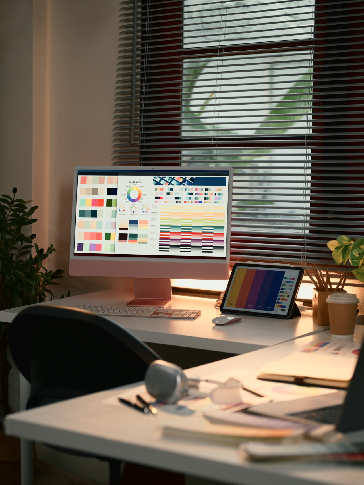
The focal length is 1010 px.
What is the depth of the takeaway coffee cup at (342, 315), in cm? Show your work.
Opposite edges: (342, 292), (342, 338)
True size: about 12.5 cm
Size in the image = 338 - 292 = 46 px
Distance = focal length * true size / size in the image = 1010 * 12.5 / 46 = 274.5 cm
